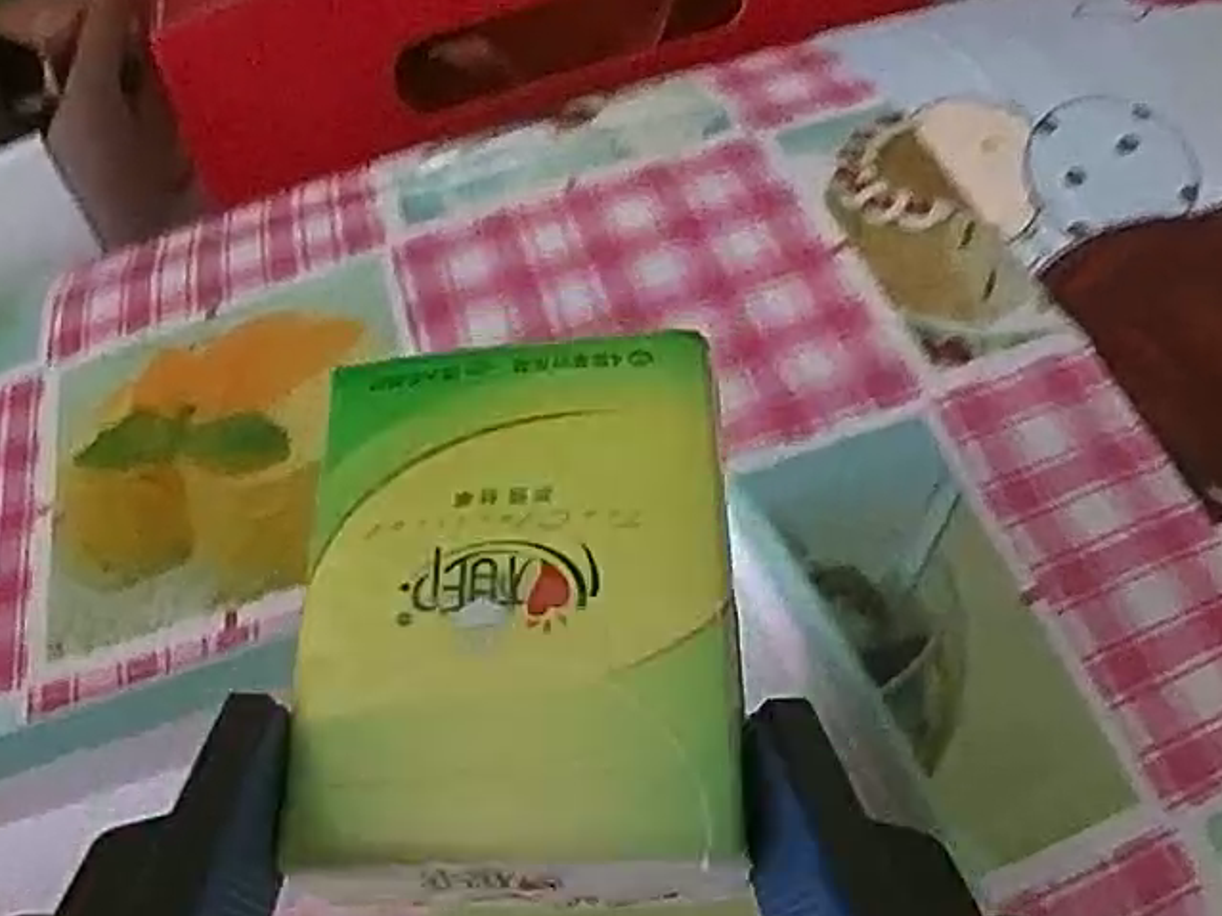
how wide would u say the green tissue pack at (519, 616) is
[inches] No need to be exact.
approx. 2 inches

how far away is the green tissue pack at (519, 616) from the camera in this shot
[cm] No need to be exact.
approx. 12 centimetres

